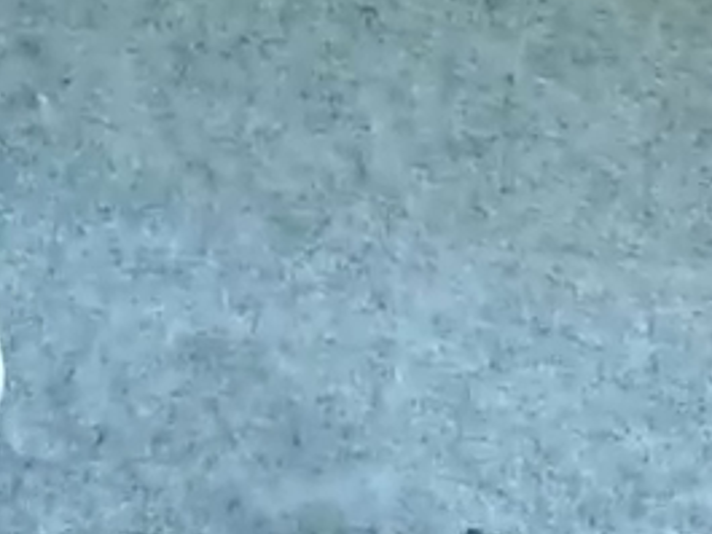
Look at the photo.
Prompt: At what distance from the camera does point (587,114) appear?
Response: ~36.1 centimeters

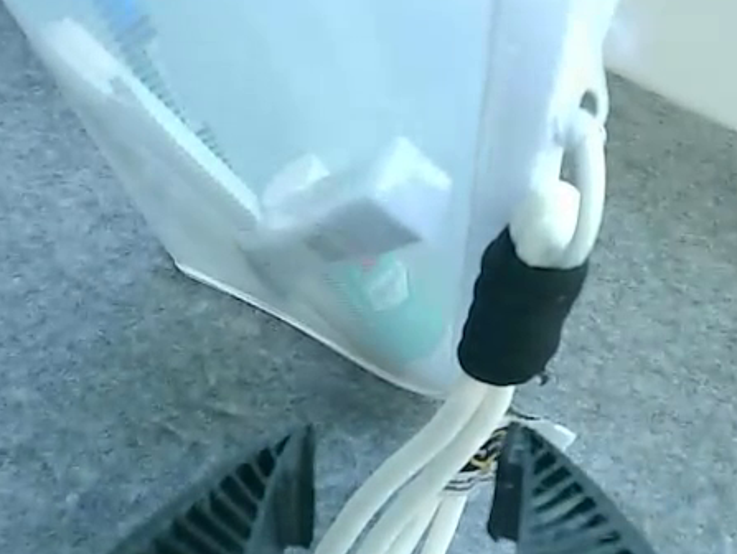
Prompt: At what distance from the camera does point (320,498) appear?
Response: ~23.3 centimeters

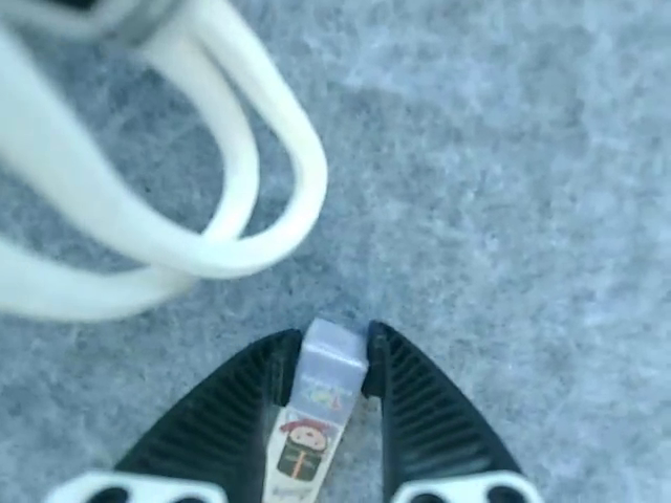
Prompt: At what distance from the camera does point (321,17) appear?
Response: ~10.3 centimeters

